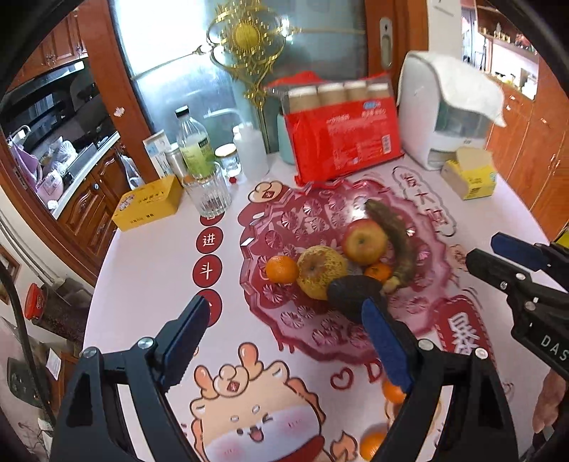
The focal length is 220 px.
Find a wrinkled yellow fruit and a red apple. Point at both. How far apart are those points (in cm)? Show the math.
Wrinkled yellow fruit: pixel (320, 265), depth ~ 26.0 cm
Red apple: pixel (364, 242), depth ~ 27.8 cm
Difference across the image ~ 6.9 cm
Depth difference = 27.8 - 26.0 = 1.8 cm
Total distance = sqrt(difference across the image**2 + depth difference**2) = sqrt(6.9**2 + 1.8**2) = 7.1 cm
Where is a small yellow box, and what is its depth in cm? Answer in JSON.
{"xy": [155, 201], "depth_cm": 42.4}
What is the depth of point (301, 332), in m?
0.22
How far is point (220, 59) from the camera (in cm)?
36.7
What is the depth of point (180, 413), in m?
0.21
